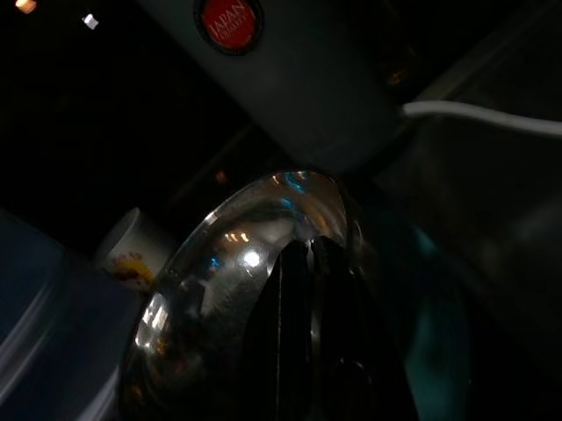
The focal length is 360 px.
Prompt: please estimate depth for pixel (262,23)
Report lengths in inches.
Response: 10.2 in.

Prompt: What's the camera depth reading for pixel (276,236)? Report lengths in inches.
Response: 7.8 in.

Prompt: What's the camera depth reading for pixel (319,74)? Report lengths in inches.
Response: 11.2 in.

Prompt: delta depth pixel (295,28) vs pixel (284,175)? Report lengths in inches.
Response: 2.8 in.

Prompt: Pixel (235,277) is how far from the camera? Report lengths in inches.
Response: 8.2 in.

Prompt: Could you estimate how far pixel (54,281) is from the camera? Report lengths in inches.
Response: 13.1 in.

